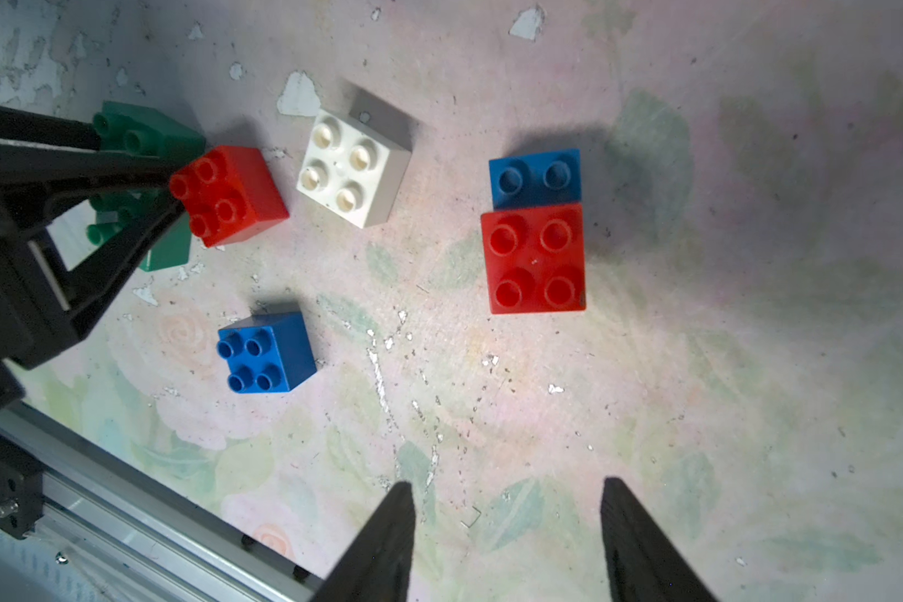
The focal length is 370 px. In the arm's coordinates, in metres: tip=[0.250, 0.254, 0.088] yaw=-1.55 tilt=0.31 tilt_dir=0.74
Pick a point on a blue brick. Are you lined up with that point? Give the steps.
Blue brick: pixel (265, 352)
Spot straight below the gripper: (534, 358)
Offset right in the image ≈ -0.122 m
Offset up in the image ≈ 0.002 m
Image right, in the arm's axes = (cos(yaw), sin(yaw)) = (cos(-1.55), sin(-1.55)) = (0.021, -1.000)
Image up, in the arm's axes = (-sin(yaw), cos(yaw)) = (1.000, 0.021)
Move = offset right × image right + offset up × image up = -0.122 × (0.021, -1.000) + 0.002 × (1.000, 0.021) = (-0.001, 0.122) m
Target = tip + move = (0.250, 0.254) + (-0.001, 0.122) = (0.249, 0.376) m
Distance to move = √((-0.001)² + 0.122²) = 0.122 m
Lined up (within 0.02 m)? 0.122 ≥ 0.02, so no
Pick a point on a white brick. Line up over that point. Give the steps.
White brick: pixel (354, 169)
Spot straight below the gripper: (534, 358)
Offset right in the image ≈ -0.067 m
Offset up in the image ≈ 0.076 m
Image right, in the arm's axes = (cos(yaw), sin(yaw)) = (cos(-1.55), sin(-1.55)) = (0.021, -1.000)
Image up, in the arm's axes = (-sin(yaw), cos(yaw)) = (1.000, 0.021)
Move = offset right × image right + offset up × image up = -0.067 × (0.021, -1.000) + 0.076 × (1.000, 0.021) = (0.075, 0.069) m
Target = tip + move = (0.250, 0.254) + (0.075, 0.069) = (0.325, 0.323) m
Distance to move = √(0.075² + 0.069²) = 0.102 m
Lined up before moving (within 0.02 m)? 0.102 ≥ 0.02, so no
